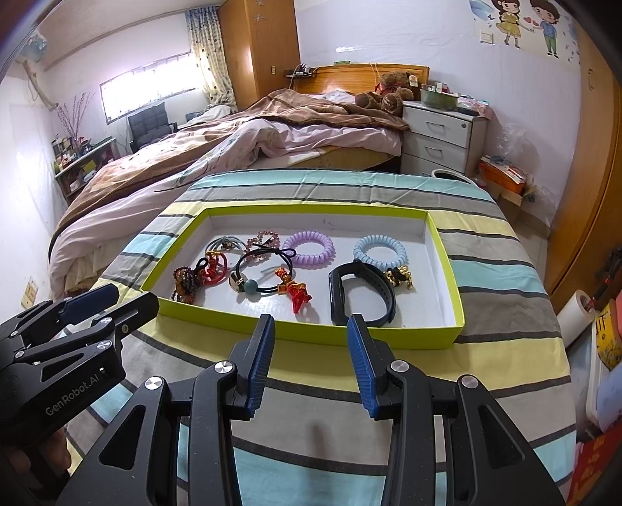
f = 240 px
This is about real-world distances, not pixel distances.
**Question:** Judging from the image, how far is pixel (403, 397) from pixel (348, 361)?
**Answer:** Somewhere around 10.6cm.

**Question:** Judging from the image, how far is pixel (397, 145) from pixel (132, 125)?
**Answer:** Somewhere around 258.5cm.

**Question:** Judging from the image, how far is pixel (141, 226) from pixel (409, 348)?
**Answer:** Somewhere around 72.5cm.

